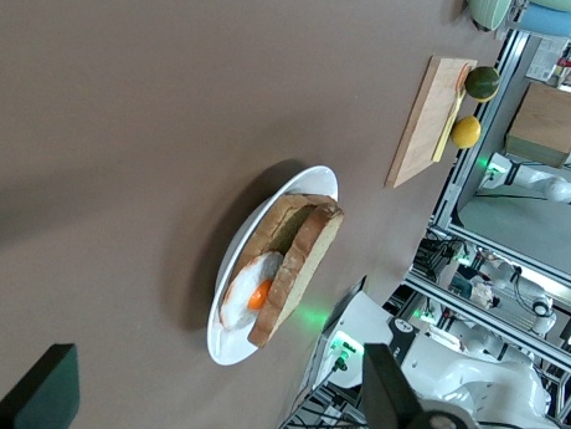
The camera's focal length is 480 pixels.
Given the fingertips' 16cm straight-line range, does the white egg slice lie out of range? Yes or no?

yes

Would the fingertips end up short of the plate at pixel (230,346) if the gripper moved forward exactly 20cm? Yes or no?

yes

